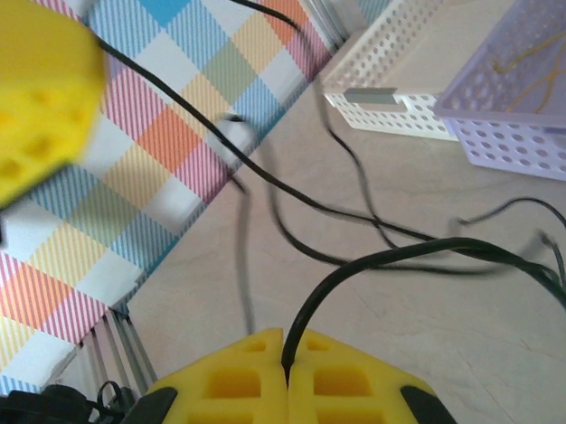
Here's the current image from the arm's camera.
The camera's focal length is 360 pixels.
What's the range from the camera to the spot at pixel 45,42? 3.1 in
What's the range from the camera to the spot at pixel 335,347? 3.1 in
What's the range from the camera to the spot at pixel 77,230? 23.3 in
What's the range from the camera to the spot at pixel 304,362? 2.9 in
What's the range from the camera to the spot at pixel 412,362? 11.0 in
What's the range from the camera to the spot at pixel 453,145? 15.4 in
